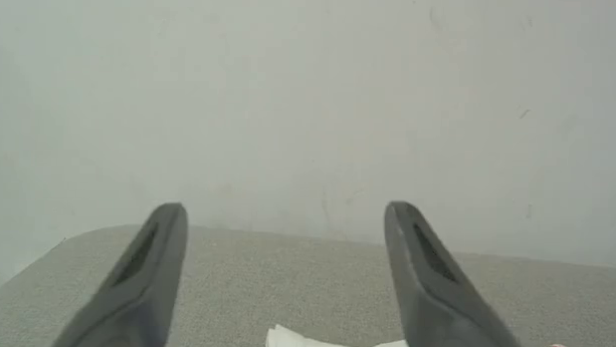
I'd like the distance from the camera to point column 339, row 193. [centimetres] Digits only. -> 67.2
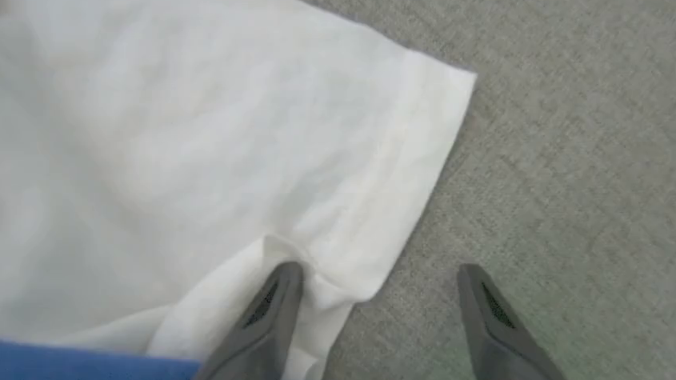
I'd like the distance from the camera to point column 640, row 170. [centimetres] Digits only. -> 10.8
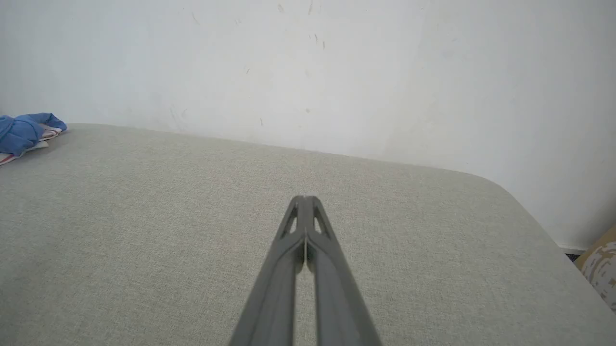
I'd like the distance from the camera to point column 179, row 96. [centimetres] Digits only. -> 64.3
